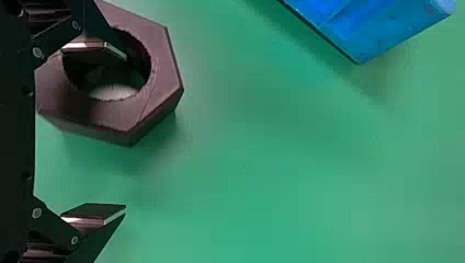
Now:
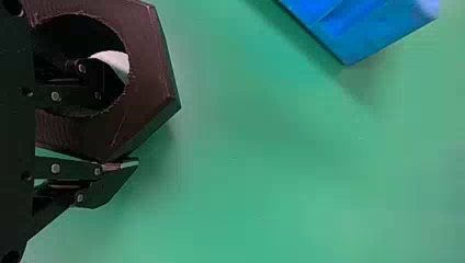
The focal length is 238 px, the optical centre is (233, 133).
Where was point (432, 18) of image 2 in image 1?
[448, 13]
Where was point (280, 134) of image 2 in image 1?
[289, 138]
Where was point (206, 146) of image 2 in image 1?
[217, 154]
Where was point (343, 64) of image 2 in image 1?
[354, 62]
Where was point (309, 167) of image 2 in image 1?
[319, 169]
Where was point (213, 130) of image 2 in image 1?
[223, 139]
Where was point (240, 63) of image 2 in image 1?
[248, 69]
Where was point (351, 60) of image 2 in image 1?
[361, 60]
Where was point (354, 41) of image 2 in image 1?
[364, 40]
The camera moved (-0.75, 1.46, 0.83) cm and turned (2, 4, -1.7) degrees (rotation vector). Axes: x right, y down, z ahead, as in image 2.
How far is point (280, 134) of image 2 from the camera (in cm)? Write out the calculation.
In image 1: (289, 138)
Lens distortion: small
With the camera's turn undone = (289, 138) rotated by (-2, -4, 1.7) degrees = (271, 148)
Shift in y = 148 - 134 = 14 px
Pixels from centre = 148 - 133 = 15 px
Depth = (focal length × move down - pixels from centre × move ahead) / shift = (238 × 1.46 - 15 × 0.83) / 14 = (347.48 - 12.45) / 14 = 335.03 / 14 = 23.9 cm
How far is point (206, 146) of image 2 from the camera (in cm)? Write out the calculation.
In image 1: (217, 154)
Lens distortion: small
With the camera's turn undone = (217, 154) rotated by (-2, -4, 1.7) degrees = (199, 162)
Shift in y = 162 - 146 = 16 px
Pixels from centre = 162 - 133 = 29 px
Depth = (focal length × move down - pixels from centre × move ahead) / shift = (238 × 1.46 - 29 × 0.83) / 16 = (347.48 - 24.07) / 16 = 323.41 / 16 = 20.2 cm
